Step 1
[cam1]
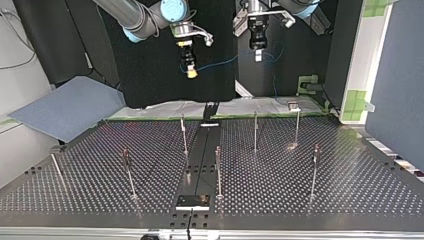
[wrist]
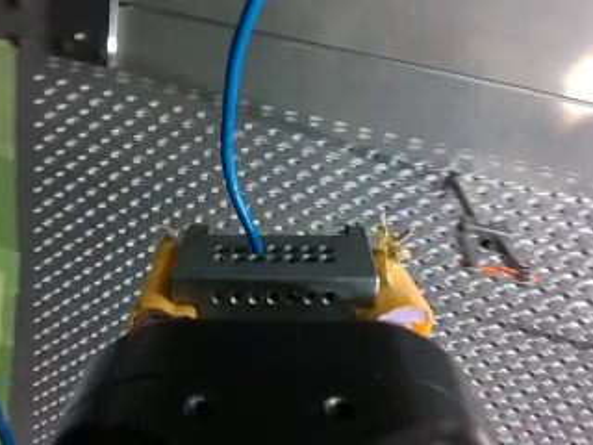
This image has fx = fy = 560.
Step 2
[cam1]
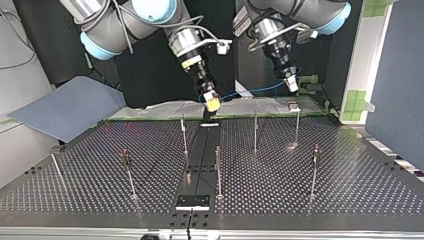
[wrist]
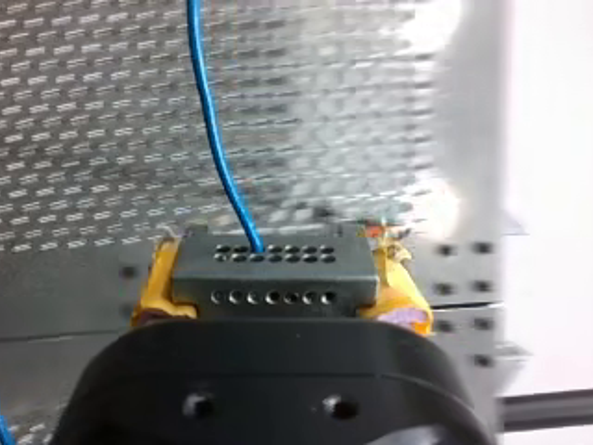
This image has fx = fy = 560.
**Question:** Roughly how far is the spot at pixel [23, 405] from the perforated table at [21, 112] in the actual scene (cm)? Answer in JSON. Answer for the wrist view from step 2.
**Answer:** {"answer_cm": 24}

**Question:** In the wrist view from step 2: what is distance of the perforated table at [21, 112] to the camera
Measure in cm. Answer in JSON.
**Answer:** {"answer_cm": 43}

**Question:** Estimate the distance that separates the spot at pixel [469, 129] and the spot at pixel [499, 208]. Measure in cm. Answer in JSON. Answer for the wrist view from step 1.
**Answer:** {"answer_cm": 7}

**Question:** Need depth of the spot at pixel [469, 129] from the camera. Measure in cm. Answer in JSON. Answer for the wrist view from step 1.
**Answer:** {"answer_cm": 45}

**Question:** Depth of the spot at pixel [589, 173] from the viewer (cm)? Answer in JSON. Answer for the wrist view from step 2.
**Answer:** {"answer_cm": 47}

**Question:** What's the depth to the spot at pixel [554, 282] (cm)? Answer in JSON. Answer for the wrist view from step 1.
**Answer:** {"answer_cm": 49}

